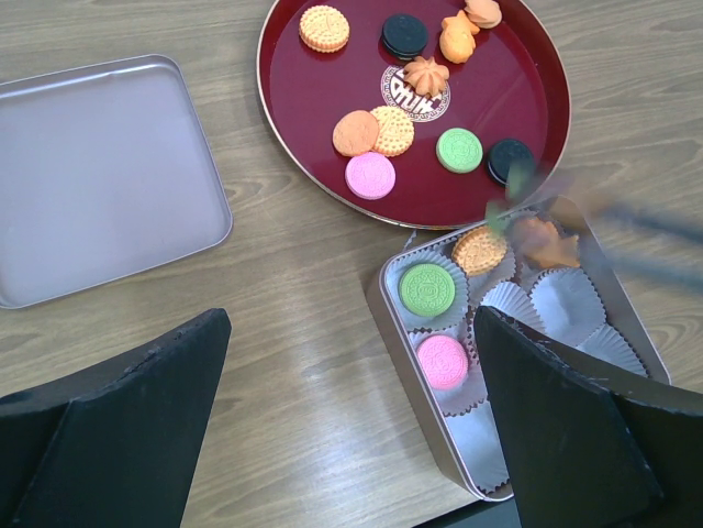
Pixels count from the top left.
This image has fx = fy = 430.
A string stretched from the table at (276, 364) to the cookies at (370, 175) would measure 0.177 m.
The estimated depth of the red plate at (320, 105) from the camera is 0.391 m.
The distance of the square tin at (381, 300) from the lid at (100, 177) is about 0.248 m.
